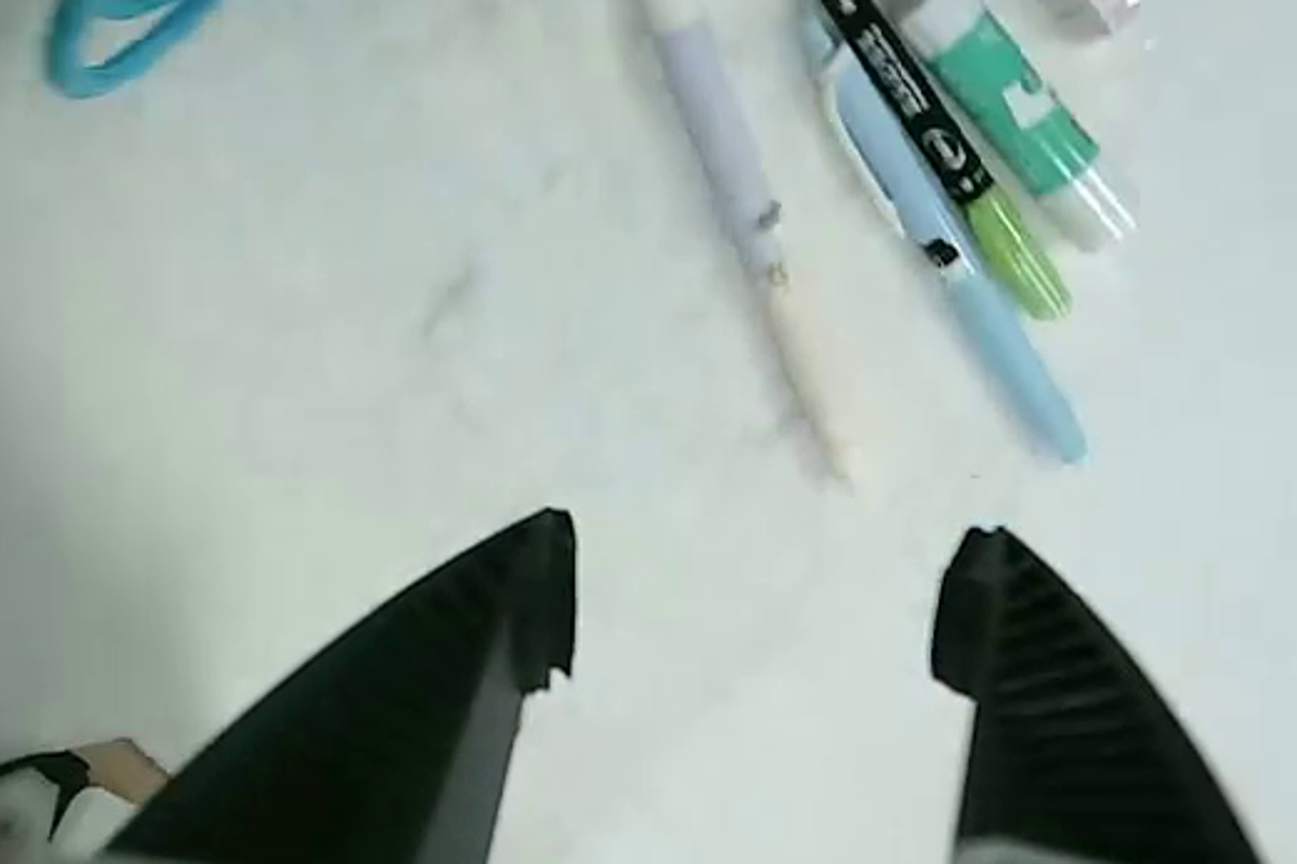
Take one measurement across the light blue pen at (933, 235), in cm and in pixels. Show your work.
Physical span: about 13.9 cm
Endpoints: (804, 24), (1072, 461)
Apparent span = sqrt((1072 - 804)^2 + (461 - 24)^2) = 513 px
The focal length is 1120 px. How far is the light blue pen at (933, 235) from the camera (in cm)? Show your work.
Distance = focal length * physical span / apparent span = 1120 * 13.9 / 513 = 30.3 cm
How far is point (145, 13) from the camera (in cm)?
24.4
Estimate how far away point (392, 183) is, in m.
0.26
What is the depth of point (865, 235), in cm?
29.3
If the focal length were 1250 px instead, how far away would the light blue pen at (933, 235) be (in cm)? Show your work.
Distance = focal length * physical span / apparent span = 1250 * 13.9 / 513 = 33.9 cm
